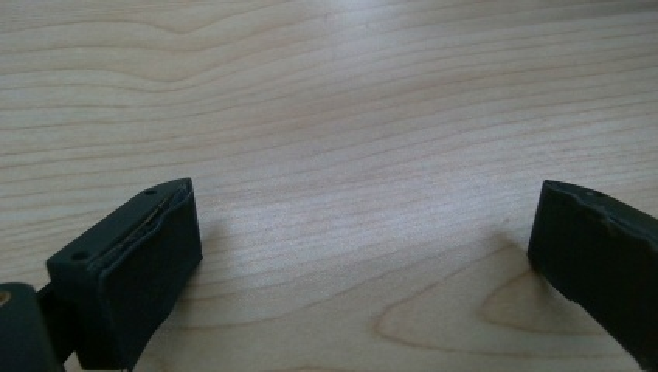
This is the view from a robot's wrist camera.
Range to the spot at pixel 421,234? Close to 10.1 cm.
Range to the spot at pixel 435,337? Close to 9.0 cm.
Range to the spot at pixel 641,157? Close to 11.1 cm.
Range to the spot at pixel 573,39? Close to 13.2 cm.
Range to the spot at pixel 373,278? Close to 9.6 cm.
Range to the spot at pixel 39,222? Close to 10.2 cm.
